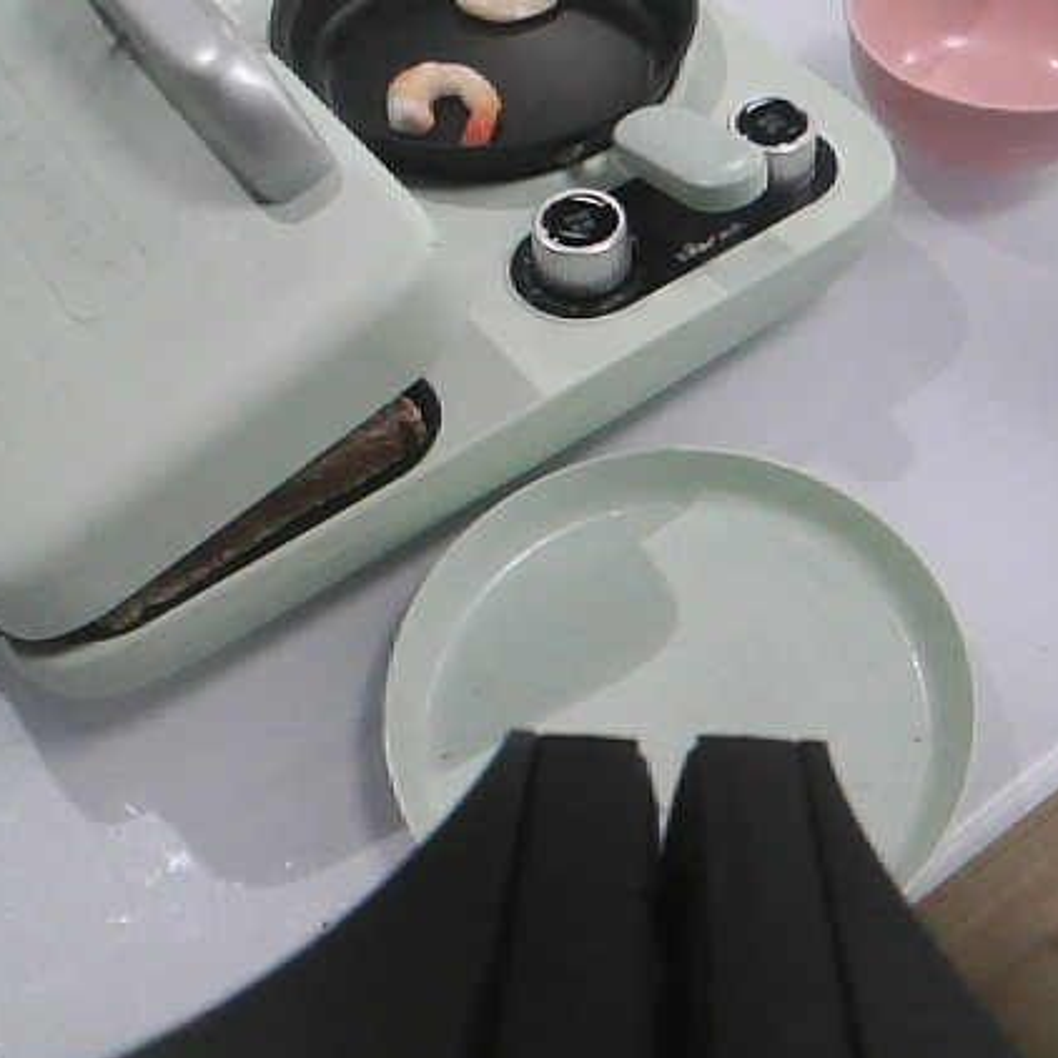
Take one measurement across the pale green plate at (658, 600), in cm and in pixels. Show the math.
Physical size ≈ 18.2 cm
Edge pixels: (403, 627), (971, 685)
Size in pixels = √((971 - 403)² + (685 - 627)²) = 571 px
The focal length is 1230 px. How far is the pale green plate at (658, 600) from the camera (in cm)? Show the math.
Distance from the camera = focal length × physical size / size in pixels = 1230 × 18.2 / 571 = 39.2 cm
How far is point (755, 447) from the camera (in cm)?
46.0
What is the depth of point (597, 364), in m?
0.41
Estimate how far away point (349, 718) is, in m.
0.40
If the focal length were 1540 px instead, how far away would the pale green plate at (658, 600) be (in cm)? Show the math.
Distance from the camera = focal length × physical size / size in pixels = 1540 × 18.2 / 571 = 49.1 cm
